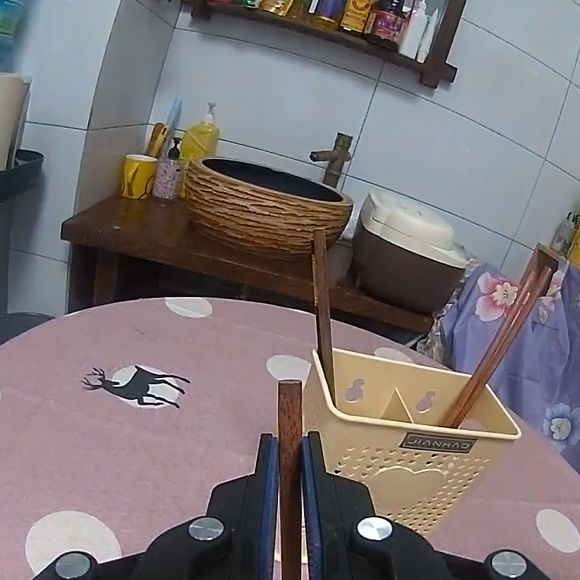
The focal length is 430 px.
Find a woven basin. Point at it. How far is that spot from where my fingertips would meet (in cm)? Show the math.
Where the fingertips would meet: at (289, 448), depth: about 13.1 cm
Woven basin: at (244, 205), depth: about 79.0 cm
Ahead = object depth - fingertip depth = 79.0 - 13.1 = 65.9 cm
Right of the fingertips: about -8.6 cm
Down from the fingertips: about -28.1 cm
Distance = sqrt(ahead^2 + right^2 + down^2) = sqrt(65.9^2 + (-8.6)^2 + (-28.1)^2) = 72.2 cm
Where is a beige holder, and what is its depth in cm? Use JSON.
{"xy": [385, 440], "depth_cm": 23.5}
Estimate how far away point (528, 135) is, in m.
1.091
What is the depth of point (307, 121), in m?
1.094
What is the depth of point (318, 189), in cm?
106.0
